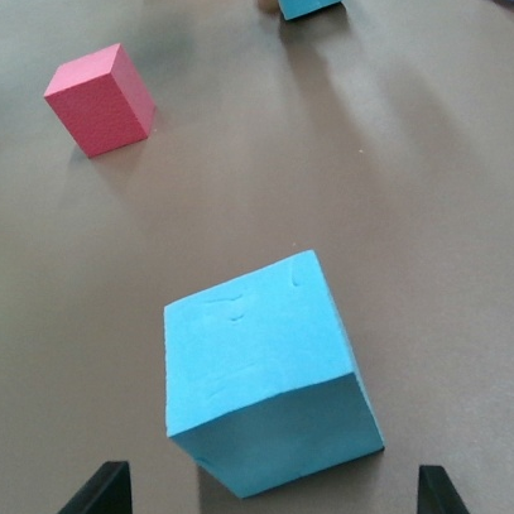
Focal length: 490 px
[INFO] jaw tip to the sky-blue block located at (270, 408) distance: 2.5 cm
